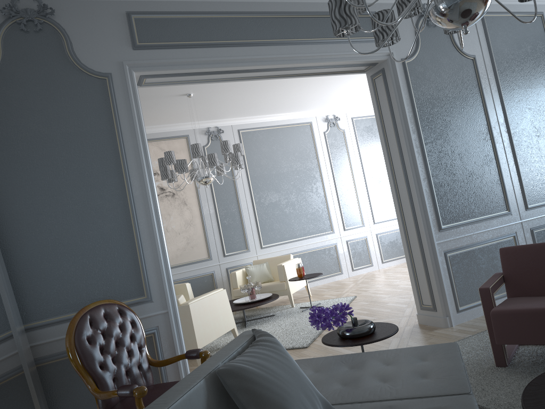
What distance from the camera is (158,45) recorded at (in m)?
3.09

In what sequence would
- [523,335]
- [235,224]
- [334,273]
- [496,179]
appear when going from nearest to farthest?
[523,335] < [496,179] < [235,224] < [334,273]

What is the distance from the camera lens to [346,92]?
22.7 ft

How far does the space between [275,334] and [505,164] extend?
262 cm

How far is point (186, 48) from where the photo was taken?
318 centimetres

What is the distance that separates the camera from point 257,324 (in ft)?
17.1

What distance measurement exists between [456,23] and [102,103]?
208 centimetres

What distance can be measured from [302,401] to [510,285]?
2.04 meters

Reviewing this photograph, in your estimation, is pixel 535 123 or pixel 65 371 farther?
pixel 535 123

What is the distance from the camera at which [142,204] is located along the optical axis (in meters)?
2.93

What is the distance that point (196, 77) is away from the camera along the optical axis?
3357mm

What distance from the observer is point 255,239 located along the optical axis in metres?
7.04

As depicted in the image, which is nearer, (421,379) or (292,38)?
(421,379)

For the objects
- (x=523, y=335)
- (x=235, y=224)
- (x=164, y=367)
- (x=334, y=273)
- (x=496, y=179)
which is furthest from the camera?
(x=334, y=273)

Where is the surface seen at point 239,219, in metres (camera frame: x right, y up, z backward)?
(-0.49, -0.35, -6.99)

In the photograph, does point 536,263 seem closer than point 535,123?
Yes

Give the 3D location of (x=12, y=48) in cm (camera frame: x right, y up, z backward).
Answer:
(-152, 86, -276)

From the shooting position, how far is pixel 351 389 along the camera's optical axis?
6.00 ft

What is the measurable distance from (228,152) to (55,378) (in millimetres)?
3006

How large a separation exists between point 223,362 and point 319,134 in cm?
653

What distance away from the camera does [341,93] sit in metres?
6.92

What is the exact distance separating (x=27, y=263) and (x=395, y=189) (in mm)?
2785

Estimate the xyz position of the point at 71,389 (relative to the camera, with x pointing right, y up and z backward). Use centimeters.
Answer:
(-113, -108, -265)
